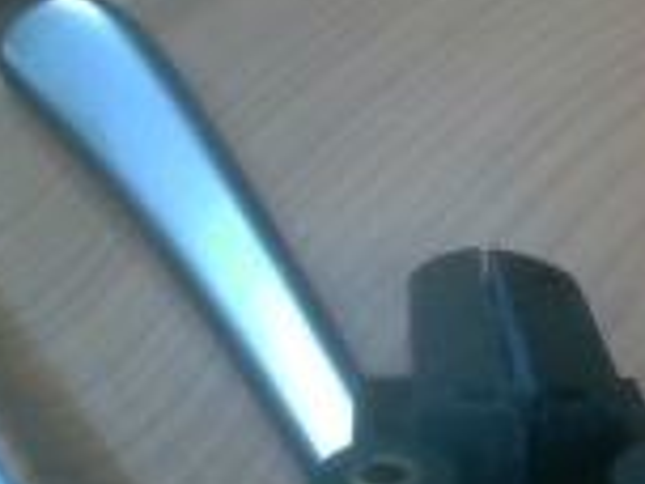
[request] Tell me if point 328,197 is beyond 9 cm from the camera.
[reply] Yes.
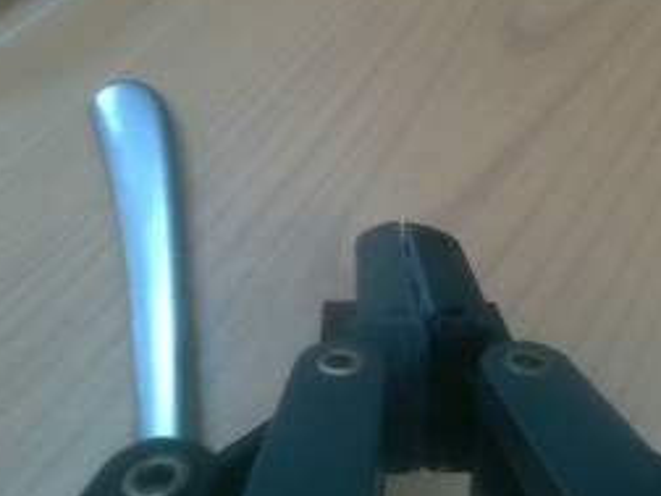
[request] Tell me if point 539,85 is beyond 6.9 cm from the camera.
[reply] Yes.
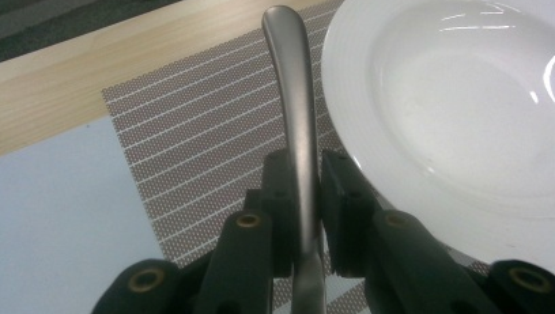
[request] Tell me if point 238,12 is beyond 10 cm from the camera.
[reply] Yes.
